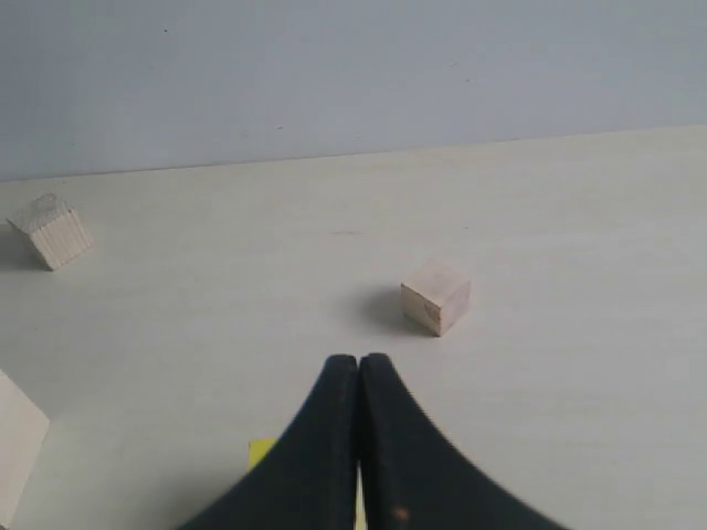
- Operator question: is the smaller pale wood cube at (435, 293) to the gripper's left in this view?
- no
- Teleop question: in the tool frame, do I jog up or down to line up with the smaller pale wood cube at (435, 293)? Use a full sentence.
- In the end effector's frame, pointing straight at the smaller pale wood cube at (435, 293) requires the gripper to move down.
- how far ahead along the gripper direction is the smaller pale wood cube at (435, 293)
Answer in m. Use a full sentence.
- Ignoring sideways offset, the smaller pale wood cube at (435, 293) is ahead of the fingertips along the approach axis by 0.284 m.
